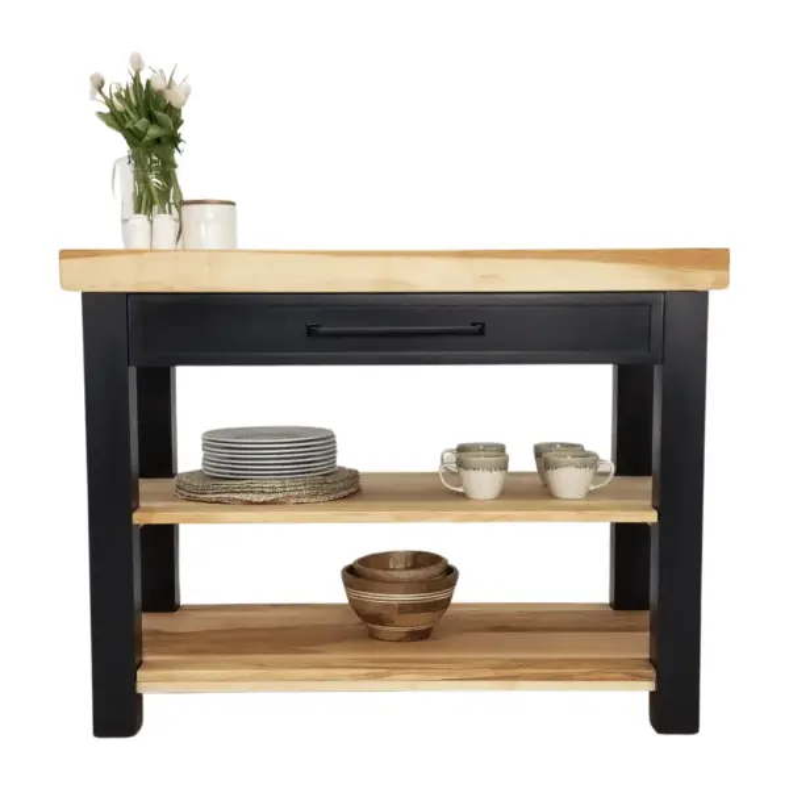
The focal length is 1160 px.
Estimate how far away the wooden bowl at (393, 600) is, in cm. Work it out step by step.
Edges: (341, 578), (458, 579)
Physical size ≈ 31.4 cm
Size in pixels = √((458 − 341)² + (579 − 578)²) = 117 px
Distance = focal length × physical size / size in pixels = 1160 × 31.4 / 117 = 311.3 cm
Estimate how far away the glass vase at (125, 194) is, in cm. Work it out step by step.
Edges: (127, 154), (146, 249)
Physical size ≈ 25.1 cm
Size in pixels = √((146 − 127)² + (249 − 154)²) = 97 px
Distance = focal length × physical size / size in pixels = 1160 × 25.1 / 97 = 300.2 cm
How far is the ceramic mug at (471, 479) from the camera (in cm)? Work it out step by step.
Edges: (438, 473), (507, 473)
Physical size ≈ 18.1 cm
Size in pixels = 507 − 438 = 69 px
Distance = focal length × physical size / size in pixels = 1160 × 18.1 / 69 = 304.3 cm
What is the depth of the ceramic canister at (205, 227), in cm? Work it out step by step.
Edges: (181, 224), (237, 224)
Physical size ≈ 14.4 cm
Size in pixels = 237 − 181 = 56 px
Distance = focal length × physical size / size in pixels = 1160 × 14.4 / 56 = 298.3 cm
